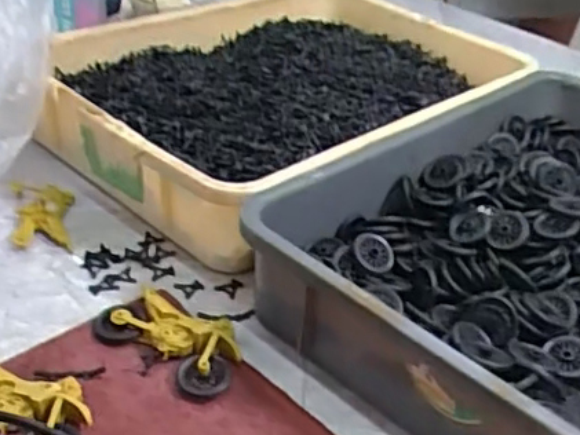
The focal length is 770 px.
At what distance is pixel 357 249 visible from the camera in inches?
25.08

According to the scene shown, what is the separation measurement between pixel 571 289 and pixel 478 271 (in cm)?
7.7

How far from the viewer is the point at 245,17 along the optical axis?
0.973 m

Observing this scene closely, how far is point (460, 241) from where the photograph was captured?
0.669 meters

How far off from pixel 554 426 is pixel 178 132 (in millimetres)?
475

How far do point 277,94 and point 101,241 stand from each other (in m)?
0.267

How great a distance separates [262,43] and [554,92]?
35.1 centimetres

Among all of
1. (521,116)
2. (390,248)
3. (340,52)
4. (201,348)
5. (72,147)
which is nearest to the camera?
(201,348)

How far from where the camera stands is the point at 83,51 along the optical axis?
846mm

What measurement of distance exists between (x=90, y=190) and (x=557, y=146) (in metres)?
0.513

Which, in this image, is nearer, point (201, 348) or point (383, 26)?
point (201, 348)

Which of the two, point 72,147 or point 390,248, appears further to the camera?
point 72,147

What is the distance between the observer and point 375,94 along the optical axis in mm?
855

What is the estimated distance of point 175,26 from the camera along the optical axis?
3.035 feet

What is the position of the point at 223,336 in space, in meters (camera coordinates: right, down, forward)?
(-0.049, 0.088, 0.571)

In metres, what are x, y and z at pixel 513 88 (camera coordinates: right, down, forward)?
(0.249, -0.144, 0.847)

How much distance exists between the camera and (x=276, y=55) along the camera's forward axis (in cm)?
89.9

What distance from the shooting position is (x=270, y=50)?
912 mm

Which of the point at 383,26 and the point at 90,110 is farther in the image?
the point at 383,26

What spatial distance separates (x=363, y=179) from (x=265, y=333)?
0.171 meters

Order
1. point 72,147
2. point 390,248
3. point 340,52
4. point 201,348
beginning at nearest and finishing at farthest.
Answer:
point 201,348, point 390,248, point 72,147, point 340,52

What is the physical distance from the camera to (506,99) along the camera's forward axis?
83.7cm

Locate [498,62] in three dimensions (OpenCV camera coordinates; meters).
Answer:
(0.263, -0.196, 0.957)
